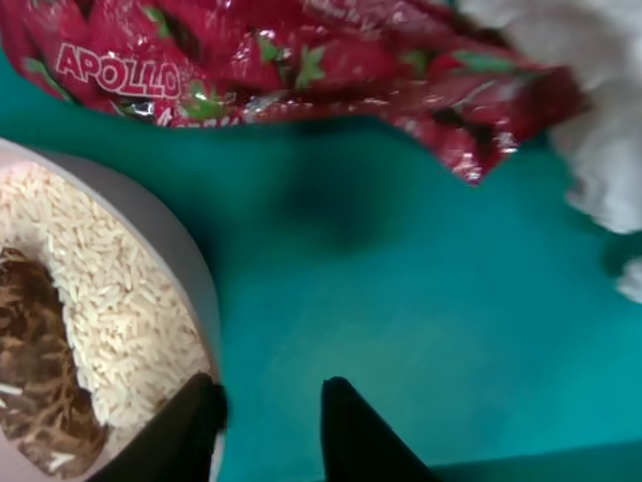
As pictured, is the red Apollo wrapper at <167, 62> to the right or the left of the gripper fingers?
left
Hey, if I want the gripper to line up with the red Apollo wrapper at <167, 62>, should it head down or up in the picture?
up
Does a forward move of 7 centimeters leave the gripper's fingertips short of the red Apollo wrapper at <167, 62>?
Nope
